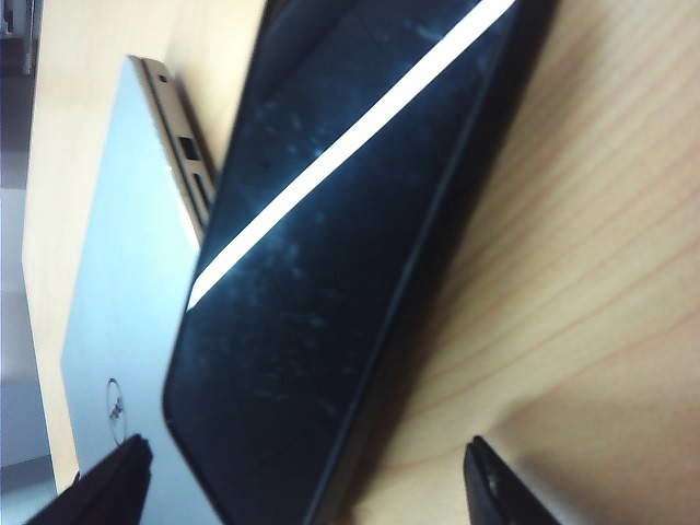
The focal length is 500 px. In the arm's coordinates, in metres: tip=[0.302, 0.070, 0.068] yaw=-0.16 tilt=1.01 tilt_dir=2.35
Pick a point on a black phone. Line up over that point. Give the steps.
Black phone: at (377, 104)
Where the gripper would land: (442, 417)
Offset right in the picture ≈ -0.005 m
Offset up in the picture ≈ 0.071 m
Picture right, in the arm's axes = (cos(yaw), sin(yaw)) = (cos(-0.16), sin(-0.16)) = (0.987, -0.159)
Picture up, in the arm's axes = (-sin(yaw), cos(yaw)) = (0.159, 0.987)
Move = offset right × picture right + offset up × picture up = -0.005 × (0.987, -0.159) + 0.071 × (0.159, 0.987) = (0.006, 0.071) m
Goal = tip + move = (0.302, 0.070) + (0.006, 0.071) = (0.308, 0.141) m
Distance to move = √(0.006² + 0.071²) = 0.071 m
Lined up already (within 0.02 m)? 0.071 ≥ 0.02, so no
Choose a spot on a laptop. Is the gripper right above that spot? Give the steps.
Laptop: at (154, 188)
Where the gripper would land: (442, 417)
Offset right in the picture ≈ -0.139 m
Offset up in the picture ≈ 0.063 m
Picture right, in the arm's axes = (cos(yaw), sin(yaw)) = (cos(-0.16), sin(-0.16)) = (0.987, -0.159)
Picture up, in the arm's axes = (-sin(yaw), cos(yaw)) = (0.159, 0.987)
Move = offset right × picture right + offset up × picture up = -0.139 × (0.987, -0.159) + 0.063 × (0.159, 0.987) = (-0.127, 0.084) m
Goal = tip + move = (0.302, 0.070) + (-0.127, 0.084) = (0.175, 0.154) m
Distance to move = √((-0.127)² + 0.084²) = 0.152 m
Lined up (within 0.02 m)? 0.152 ≥ 0.02, so no
